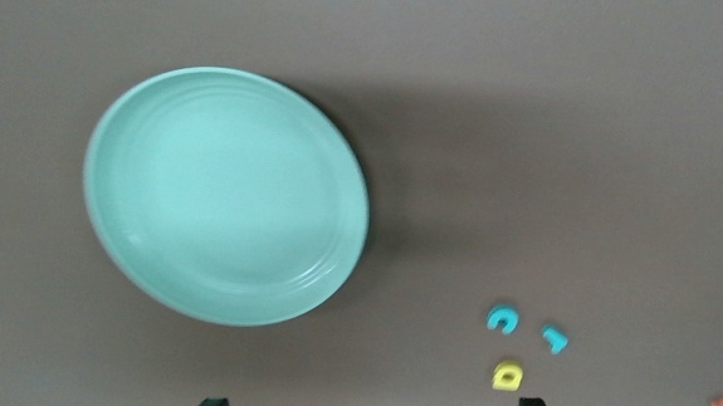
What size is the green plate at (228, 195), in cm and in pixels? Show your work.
Real size ≈ 19.8 cm
Edge pixels: (103, 114), (347, 276)
Size in pixels = √((347 - 103)² + (276 - 114)²) = 293 px
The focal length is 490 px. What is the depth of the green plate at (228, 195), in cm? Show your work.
Distance from the camera = focal length × real size / size in pixels = 490 × 19.8 / 293 = 33.1 cm
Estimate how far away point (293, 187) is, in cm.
36.5
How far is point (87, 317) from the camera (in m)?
0.415
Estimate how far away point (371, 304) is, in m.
0.412
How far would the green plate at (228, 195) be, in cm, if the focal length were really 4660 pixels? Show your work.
Distance from the camera = focal length × real size / size in pixels = 4660 × 19.8 / 293 = 314.9 cm
